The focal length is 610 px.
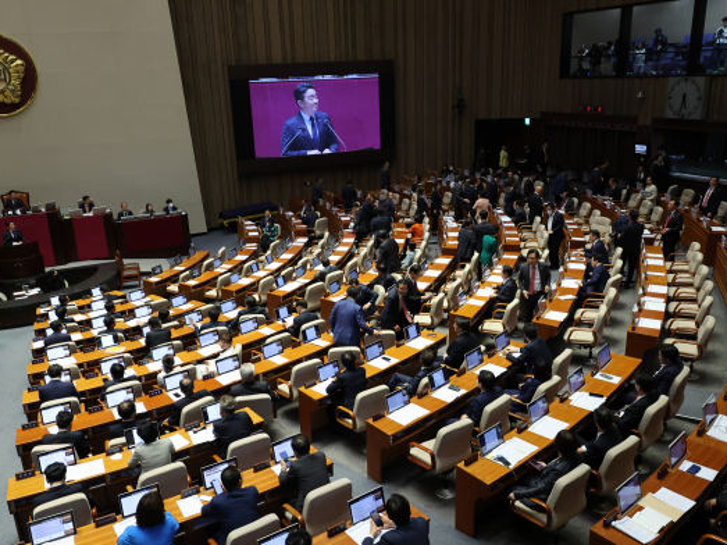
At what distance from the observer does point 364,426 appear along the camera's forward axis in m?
6.88

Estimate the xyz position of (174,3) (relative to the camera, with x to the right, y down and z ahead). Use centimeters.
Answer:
(-573, -815, 1844)

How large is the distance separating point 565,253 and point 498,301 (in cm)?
384

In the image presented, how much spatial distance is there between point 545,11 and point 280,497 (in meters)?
21.4

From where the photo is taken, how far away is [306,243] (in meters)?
15.6

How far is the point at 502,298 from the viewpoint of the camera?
9.71 meters

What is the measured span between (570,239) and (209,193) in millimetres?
12171

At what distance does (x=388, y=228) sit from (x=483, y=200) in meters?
2.25

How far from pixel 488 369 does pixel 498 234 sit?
308 inches

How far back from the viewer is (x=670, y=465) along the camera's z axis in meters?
5.39

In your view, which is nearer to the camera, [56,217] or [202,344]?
[202,344]

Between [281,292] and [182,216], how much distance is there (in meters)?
7.13

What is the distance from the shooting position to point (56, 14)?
16518 mm

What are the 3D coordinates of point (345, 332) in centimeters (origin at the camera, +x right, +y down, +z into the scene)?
(-25, 84, 854)

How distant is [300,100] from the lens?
20340 mm

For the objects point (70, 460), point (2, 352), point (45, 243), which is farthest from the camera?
point (45, 243)

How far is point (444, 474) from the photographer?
6.68m

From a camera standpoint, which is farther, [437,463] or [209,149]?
[209,149]

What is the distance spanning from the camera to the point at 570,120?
71.0 feet

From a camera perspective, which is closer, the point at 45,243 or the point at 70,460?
the point at 70,460

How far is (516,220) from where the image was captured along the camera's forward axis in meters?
14.9

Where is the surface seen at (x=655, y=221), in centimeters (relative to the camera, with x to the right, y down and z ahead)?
(683, -119, 1458)

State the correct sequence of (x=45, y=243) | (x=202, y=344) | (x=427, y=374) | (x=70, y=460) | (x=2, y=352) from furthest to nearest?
(x=45, y=243), (x=2, y=352), (x=202, y=344), (x=427, y=374), (x=70, y=460)
